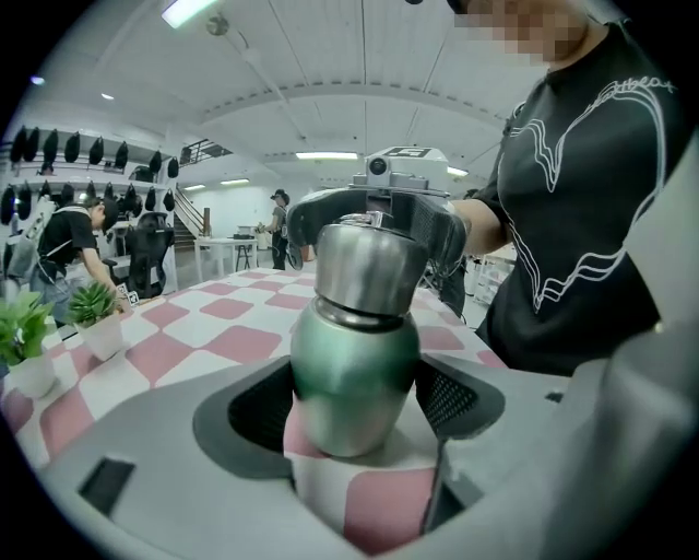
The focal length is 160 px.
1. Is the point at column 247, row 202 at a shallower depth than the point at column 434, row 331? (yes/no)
No
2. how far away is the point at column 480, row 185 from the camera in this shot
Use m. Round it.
About 3.4 meters from the camera.
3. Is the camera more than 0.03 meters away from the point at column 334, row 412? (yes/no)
Yes
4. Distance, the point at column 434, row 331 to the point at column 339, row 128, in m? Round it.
About 3.4 meters apart.
